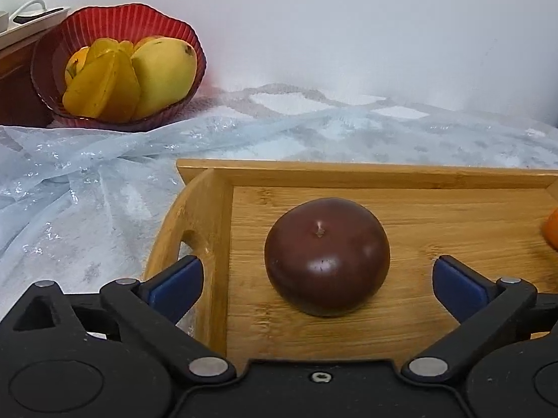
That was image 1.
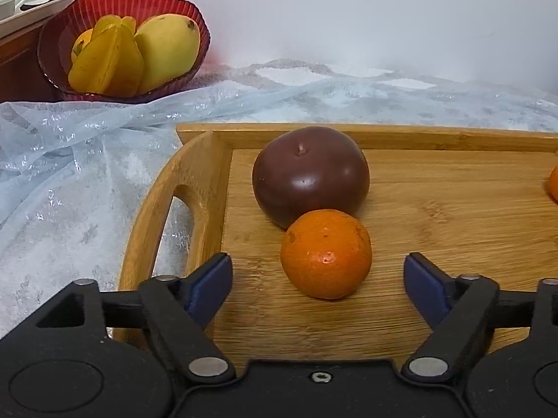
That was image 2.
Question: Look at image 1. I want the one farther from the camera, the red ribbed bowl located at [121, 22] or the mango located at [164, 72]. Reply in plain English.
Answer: I'd go with the red ribbed bowl.

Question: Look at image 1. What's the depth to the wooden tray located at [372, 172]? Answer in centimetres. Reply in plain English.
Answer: Close to 29.5 centimetres.

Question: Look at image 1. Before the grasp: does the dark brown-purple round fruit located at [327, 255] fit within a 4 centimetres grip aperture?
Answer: No.

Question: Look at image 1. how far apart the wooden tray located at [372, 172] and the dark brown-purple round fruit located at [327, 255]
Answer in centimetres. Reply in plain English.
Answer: Looks like 13.0 centimetres.

